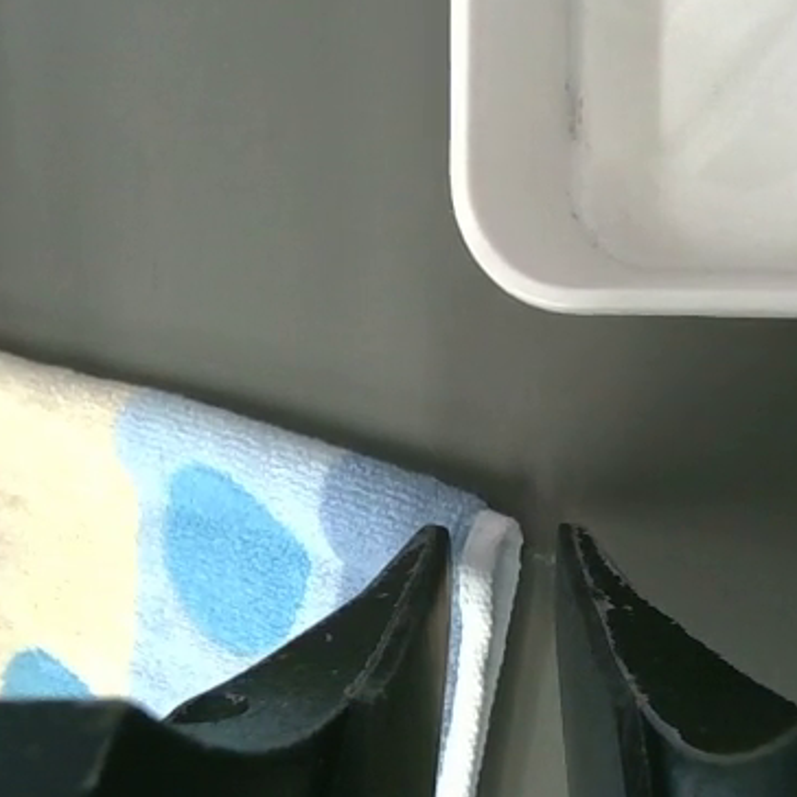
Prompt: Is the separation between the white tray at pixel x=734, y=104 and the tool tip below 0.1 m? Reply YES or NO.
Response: YES

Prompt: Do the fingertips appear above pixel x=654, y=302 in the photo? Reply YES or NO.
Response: NO

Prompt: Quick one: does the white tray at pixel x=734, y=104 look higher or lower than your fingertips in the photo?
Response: Higher

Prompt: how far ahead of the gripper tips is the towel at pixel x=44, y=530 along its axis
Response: About 4.6 cm

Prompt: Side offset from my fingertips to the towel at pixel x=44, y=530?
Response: 12.4 cm to the left

